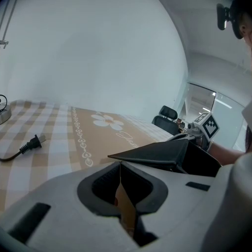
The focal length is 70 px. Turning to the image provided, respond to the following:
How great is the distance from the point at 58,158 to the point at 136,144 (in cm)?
22.8

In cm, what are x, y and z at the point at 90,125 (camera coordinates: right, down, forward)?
(-13.4, -0.1, 26.1)

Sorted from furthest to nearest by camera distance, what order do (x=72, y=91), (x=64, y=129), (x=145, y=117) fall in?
(x=145, y=117)
(x=72, y=91)
(x=64, y=129)

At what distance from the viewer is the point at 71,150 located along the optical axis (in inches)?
5.19

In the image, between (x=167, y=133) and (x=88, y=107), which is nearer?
(x=88, y=107)

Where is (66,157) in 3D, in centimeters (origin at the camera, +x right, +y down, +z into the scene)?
(-11.4, 6.2, 11.2)

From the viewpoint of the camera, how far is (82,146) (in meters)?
0.16

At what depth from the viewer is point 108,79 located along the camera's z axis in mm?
426

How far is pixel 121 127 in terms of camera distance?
35.6 cm

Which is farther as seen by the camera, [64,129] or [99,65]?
[99,65]

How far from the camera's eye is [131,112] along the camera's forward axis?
0.71 m

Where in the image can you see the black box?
(169,154)

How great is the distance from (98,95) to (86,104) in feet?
0.31

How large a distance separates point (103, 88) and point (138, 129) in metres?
0.34

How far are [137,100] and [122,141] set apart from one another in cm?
55.0

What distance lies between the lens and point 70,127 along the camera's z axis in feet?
0.66

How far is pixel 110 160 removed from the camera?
153mm

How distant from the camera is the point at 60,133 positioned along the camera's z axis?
0.515ft
